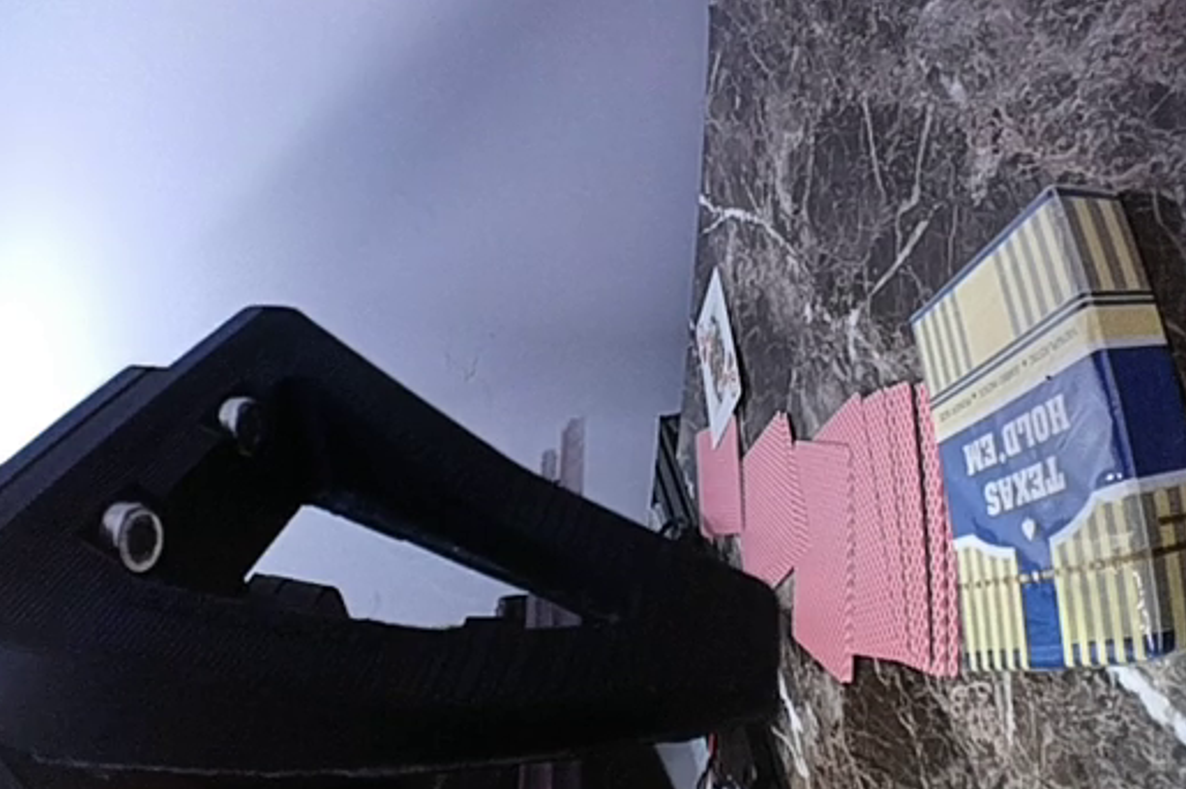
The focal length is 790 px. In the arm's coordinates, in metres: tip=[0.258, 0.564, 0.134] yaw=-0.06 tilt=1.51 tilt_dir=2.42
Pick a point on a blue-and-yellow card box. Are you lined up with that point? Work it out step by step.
Blue-and-yellow card box: pixel (1085, 554)
Spot straight below the gripper: (1144, 625)
Error right in the picture ~ -0.016 m
Error up in the picture ~ 0.012 m
Picture right, in the arm's axes = (cos(yaw), sin(yaw)) = (cos(-0.06), sin(-0.06)) = (0.998, -0.060)
Picture up, in the arm's axes = (-sin(yaw), cos(yaw)) = (0.060, 0.998)
Move = error right * picture right + error up * picture up = -0.016 * (0.998, -0.060) + 0.012 * (0.060, 0.998) = (-0.015, 0.013) m
New position = tip + move = (0.258, 0.564) + (-0.015, 0.013) = (0.243, 0.577) m
Length of the move = sqrt((-0.015)**2 + 0.013**2) = 0.01985 m
Lined up (within 0.02 m)? 0.01985 < 0.02, so yes
